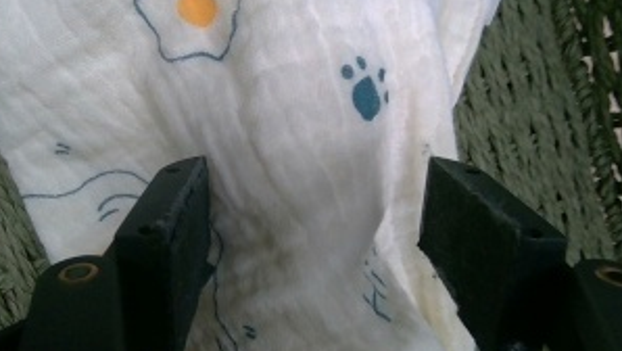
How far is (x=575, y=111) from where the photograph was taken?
0.172 meters

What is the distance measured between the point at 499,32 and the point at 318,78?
9.2cm

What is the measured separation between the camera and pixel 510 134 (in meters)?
0.165

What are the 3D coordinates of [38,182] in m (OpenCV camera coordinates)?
(-0.067, 0.002, 0.106)

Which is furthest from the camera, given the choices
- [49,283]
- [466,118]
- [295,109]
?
[466,118]

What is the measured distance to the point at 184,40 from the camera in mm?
101

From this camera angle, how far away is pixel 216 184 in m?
0.091

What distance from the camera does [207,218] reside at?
0.296ft

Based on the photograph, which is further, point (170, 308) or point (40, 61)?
point (40, 61)

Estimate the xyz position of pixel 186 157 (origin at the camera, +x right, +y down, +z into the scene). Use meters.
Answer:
(-0.026, -0.004, 0.092)

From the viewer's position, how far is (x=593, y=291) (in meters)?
0.065

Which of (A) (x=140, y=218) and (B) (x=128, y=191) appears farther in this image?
(B) (x=128, y=191)

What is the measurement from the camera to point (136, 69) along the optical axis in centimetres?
9.0

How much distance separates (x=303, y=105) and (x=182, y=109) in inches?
0.95

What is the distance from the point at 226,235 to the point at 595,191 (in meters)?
0.153

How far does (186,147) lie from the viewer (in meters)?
0.091

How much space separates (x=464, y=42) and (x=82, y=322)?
0.402 feet

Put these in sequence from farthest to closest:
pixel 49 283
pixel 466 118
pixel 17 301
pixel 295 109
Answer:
pixel 466 118 → pixel 17 301 → pixel 295 109 → pixel 49 283

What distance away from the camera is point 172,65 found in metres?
0.102

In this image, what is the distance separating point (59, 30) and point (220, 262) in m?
0.066

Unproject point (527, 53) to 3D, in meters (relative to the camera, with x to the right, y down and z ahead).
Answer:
(0.076, -0.043, 0.164)

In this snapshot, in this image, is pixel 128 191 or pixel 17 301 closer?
pixel 128 191
